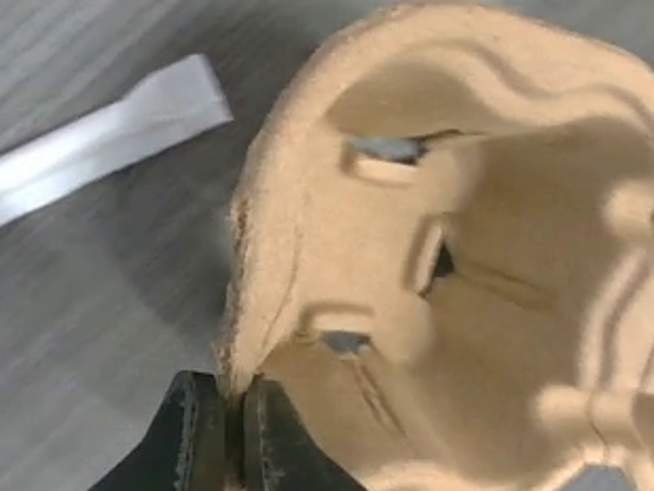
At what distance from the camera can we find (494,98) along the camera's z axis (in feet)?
0.505

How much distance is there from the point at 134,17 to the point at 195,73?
0.016 m

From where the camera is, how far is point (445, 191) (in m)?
0.198

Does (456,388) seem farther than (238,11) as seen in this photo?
Yes

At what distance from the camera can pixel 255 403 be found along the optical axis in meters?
0.124

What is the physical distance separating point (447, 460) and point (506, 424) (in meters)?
0.016

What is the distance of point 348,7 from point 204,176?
0.153 feet

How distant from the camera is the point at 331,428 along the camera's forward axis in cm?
17.7

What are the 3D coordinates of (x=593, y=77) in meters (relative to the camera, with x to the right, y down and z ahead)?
(0.047, -0.030, 0.155)

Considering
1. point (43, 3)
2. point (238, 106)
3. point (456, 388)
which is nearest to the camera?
point (43, 3)

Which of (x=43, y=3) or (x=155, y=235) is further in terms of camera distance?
(x=155, y=235)

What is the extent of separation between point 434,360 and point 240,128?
0.074 meters

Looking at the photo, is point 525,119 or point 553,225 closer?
point 525,119

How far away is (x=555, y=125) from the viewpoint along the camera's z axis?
16.7 cm

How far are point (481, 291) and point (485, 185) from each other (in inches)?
0.98

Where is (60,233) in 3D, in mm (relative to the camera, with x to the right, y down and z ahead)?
(-54, -2, 166)

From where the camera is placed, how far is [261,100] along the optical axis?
0.577ft

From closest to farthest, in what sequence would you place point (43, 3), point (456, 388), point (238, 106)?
point (43, 3), point (238, 106), point (456, 388)

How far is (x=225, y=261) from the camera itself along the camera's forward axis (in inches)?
7.25

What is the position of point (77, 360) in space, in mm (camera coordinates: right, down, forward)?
(-54, 25, 176)

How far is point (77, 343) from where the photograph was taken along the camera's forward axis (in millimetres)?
175

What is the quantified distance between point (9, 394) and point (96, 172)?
0.172ft

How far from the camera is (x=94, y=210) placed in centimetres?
16.7
